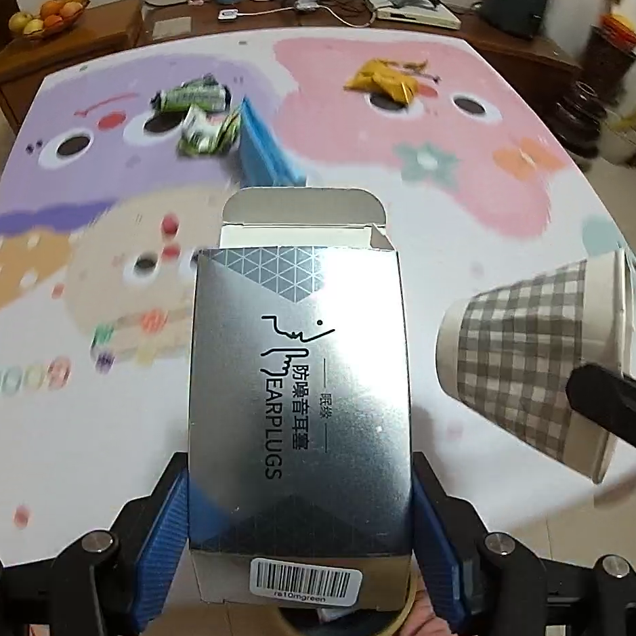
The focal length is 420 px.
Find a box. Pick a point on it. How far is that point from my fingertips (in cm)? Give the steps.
Where the fingertips would meet: pixel (290, 465), depth: about 13.1 cm
Box: pixel (299, 389), depth: about 10.2 cm
Ahead = object depth - fingertip depth = 10.2 - 13.1 = -2.9 cm
Right of the fingertips: about 0.2 cm
Down from the fingertips: about -2.7 cm
Distance = sqrt(ahead^2 + right^2 + down^2) = sqrt((-2.9)^2 + 0.2^2 + (-2.7)^2) = 4.0 cm
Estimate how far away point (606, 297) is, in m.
0.115
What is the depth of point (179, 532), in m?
0.093
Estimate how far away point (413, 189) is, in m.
0.329
